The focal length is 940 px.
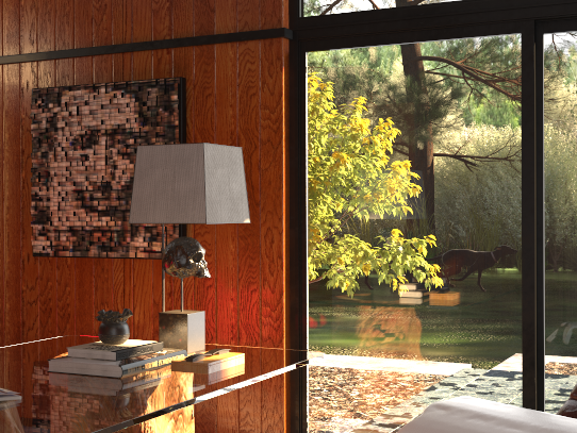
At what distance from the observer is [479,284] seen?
4003mm

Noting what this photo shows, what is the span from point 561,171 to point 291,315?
1364 millimetres

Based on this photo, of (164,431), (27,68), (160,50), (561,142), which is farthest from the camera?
(27,68)

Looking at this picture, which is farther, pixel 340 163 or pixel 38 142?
pixel 38 142

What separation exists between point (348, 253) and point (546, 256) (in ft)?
2.84

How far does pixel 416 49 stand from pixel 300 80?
56 cm

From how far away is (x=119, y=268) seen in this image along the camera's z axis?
4.70m

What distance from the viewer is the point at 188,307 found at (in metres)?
4.53

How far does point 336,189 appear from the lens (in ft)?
14.0

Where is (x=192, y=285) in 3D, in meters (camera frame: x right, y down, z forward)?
(-0.46, 0.33, 4.52)

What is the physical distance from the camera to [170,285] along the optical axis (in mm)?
4573

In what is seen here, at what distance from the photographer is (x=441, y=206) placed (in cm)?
407

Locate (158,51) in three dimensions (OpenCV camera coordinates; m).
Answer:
(-0.64, -0.81, 4.60)

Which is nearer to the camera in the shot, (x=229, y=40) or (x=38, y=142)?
(x=229, y=40)

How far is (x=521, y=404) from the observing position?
3930 millimetres

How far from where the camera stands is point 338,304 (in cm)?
428

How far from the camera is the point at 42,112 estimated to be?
4.82m

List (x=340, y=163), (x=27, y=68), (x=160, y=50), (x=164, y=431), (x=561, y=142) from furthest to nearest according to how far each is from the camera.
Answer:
(x=27, y=68), (x=160, y=50), (x=340, y=163), (x=561, y=142), (x=164, y=431)

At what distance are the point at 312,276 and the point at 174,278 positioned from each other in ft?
2.31

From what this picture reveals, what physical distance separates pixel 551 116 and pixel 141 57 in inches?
78.3

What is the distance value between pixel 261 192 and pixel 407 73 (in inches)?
33.5

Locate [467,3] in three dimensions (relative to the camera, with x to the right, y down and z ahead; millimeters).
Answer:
(758, -901, 4002)

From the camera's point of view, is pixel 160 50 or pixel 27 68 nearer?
pixel 160 50
